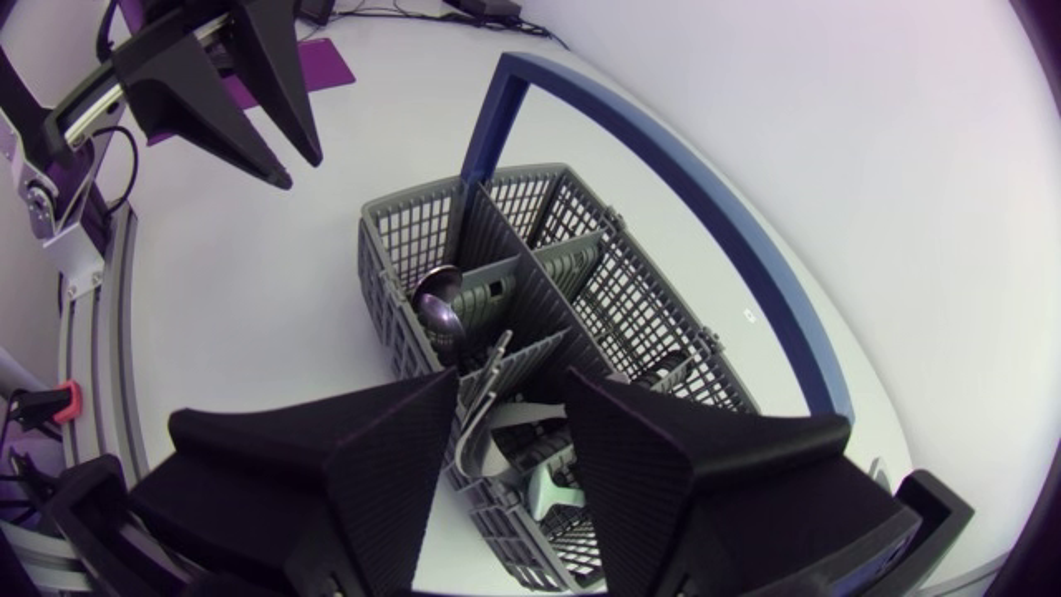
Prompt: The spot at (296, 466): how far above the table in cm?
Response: 22.2

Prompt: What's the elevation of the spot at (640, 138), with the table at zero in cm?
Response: 21.5

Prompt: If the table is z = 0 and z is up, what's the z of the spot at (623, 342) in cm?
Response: 5.6

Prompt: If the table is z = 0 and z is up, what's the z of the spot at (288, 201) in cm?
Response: 0.0

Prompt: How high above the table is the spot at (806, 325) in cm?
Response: 21.4

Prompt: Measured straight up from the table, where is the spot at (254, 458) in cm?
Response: 22.1

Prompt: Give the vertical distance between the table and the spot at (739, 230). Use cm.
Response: 21.7

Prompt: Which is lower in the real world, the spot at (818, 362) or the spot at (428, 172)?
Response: spot at (428, 172)

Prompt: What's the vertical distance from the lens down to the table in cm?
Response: 26.7

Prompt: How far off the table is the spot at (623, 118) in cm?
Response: 21.7

